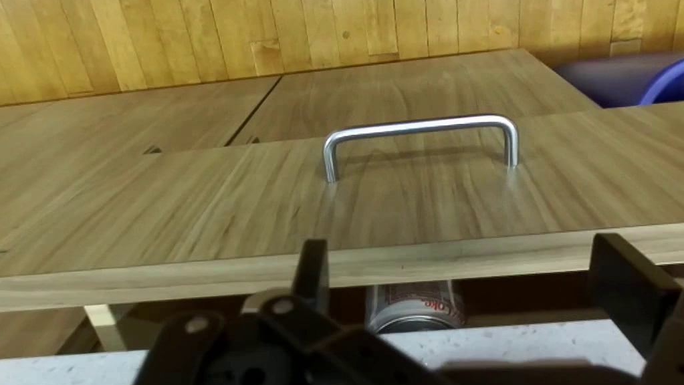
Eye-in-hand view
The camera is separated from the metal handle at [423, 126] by 0.252 metres.
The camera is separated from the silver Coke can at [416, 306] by 0.244 metres.
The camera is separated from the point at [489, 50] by 0.907 metres.
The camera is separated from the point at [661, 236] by 0.198 metres.
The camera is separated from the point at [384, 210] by 0.243 metres.
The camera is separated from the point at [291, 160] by 0.319 metres.
